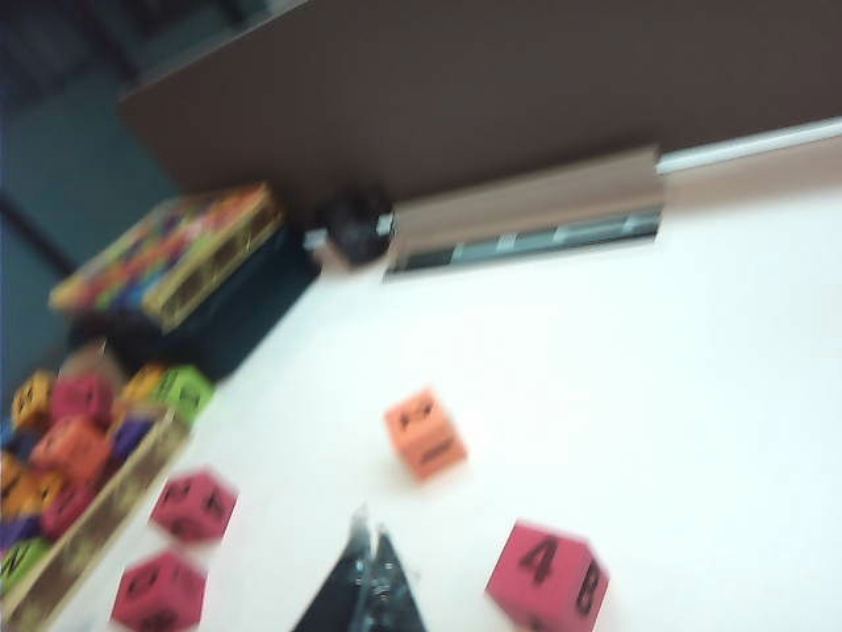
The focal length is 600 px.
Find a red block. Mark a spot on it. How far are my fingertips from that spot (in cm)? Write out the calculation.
Where the fingertips would meet: at (372, 547), depth ≈ 9.6 cm
Red block: at (194, 506), depth ≈ 55.9 cm
Ahead = object depth - fingertip depth = 55.9 - 9.6 = 46.3 cm
Right of the fingertips ≈ -20.9 cm
Down from the fingertips ≈ 14.1 cm
Distance = √(ahead² + right² + down²) = √(46.3² + (-20.9)² + 14.1²) = 52.7 cm
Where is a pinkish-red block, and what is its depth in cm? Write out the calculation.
Position in the image: (547, 582)
Opposite edges: (498, 564), (602, 599)
Apparent size = √((602 - 498)² + (599 - 564)²) = 110 px
Actual size ≈ 6.7 cm
Depth = focal length × actual size / apparent size = 600 × 6.7 / 110 = 36.5 cm
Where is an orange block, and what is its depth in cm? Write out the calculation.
Position in the image: (422, 433)
Opposite edges: (405, 401), (440, 467)
Apparent size = √((440 - 405)² + (467 - 401)²) = 75 px
Actual size ≈ 6.4 cm
Depth = focal length × actual size / apparent size = 600 × 6.4 / 75 = 51.2 cm
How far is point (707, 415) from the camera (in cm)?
44.4
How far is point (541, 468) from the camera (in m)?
0.476
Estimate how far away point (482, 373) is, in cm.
59.2
